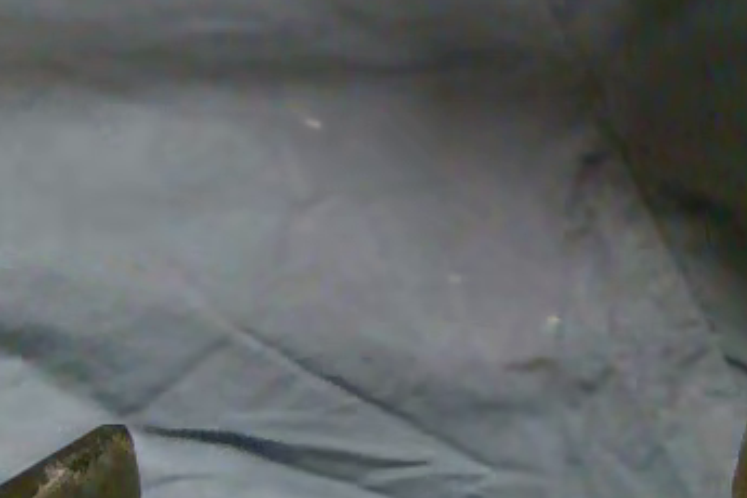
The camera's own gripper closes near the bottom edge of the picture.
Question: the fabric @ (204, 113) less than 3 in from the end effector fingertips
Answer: no

